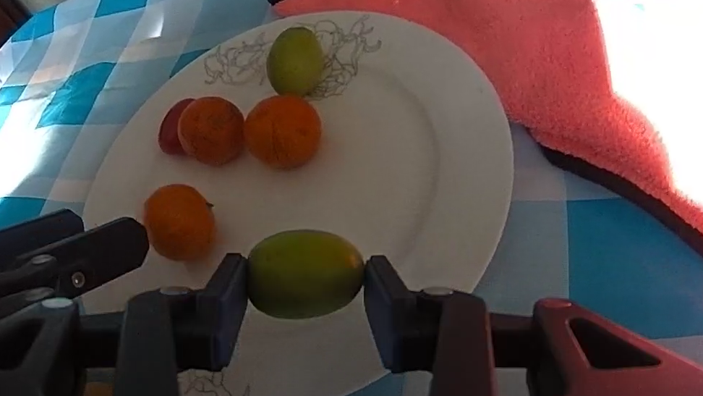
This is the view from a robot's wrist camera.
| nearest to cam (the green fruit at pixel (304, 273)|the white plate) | The green fruit |
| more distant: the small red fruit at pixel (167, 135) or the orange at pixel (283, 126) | The small red fruit |
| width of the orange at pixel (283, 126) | 3.3 cm |
